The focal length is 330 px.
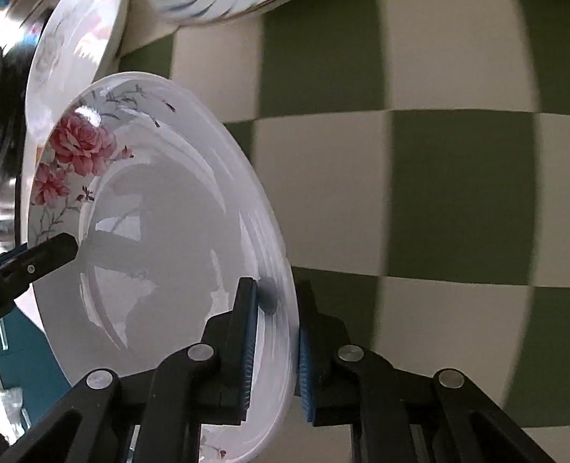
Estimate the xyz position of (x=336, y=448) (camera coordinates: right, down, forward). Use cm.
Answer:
(3.2, 13.3, 16.9)

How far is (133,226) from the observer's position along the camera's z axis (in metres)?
0.161

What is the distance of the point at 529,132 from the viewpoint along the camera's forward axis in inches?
4.59

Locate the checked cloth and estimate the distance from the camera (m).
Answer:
(463,172), 0.134 m

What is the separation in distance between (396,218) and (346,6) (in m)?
0.118

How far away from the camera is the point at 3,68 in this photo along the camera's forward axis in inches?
13.36

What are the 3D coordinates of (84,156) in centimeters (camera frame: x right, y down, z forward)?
(-11.3, -4.1, 16.0)

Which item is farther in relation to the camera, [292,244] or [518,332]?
[292,244]

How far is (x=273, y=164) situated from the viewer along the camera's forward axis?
17.8 cm

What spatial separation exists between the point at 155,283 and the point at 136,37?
216 millimetres

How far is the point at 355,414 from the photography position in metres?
0.065

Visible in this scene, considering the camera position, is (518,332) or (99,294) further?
(99,294)

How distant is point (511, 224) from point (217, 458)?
6.38 inches

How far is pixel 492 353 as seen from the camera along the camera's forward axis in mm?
130

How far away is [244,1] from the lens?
172 mm

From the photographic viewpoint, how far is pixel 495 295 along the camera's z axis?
0.426 feet

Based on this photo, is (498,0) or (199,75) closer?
(498,0)

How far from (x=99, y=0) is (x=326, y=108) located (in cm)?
31.5
